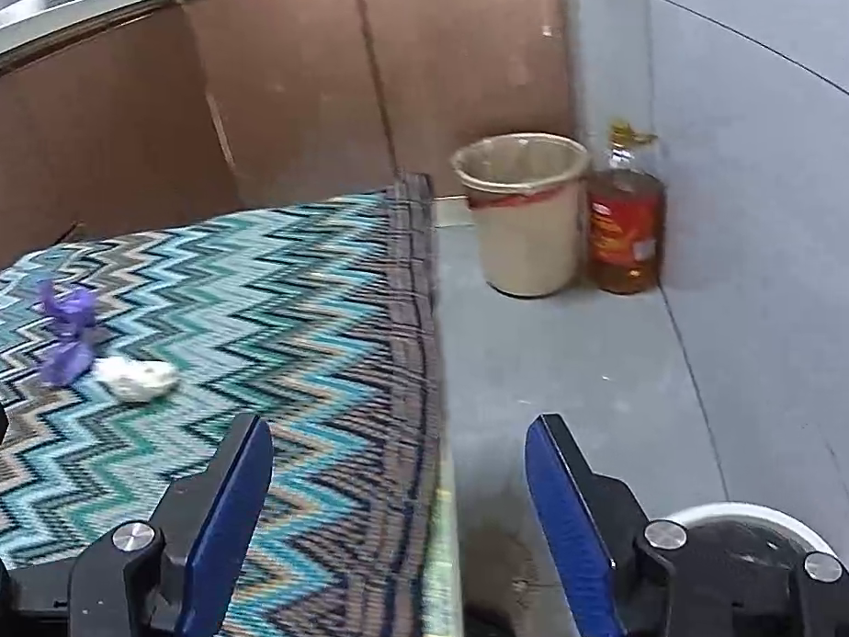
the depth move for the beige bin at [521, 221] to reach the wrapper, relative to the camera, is closer
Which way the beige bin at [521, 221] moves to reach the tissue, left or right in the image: left.
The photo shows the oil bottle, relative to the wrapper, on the right.
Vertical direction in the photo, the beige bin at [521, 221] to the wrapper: down.
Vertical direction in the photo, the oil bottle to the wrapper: down.
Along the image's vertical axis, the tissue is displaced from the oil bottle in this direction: down.
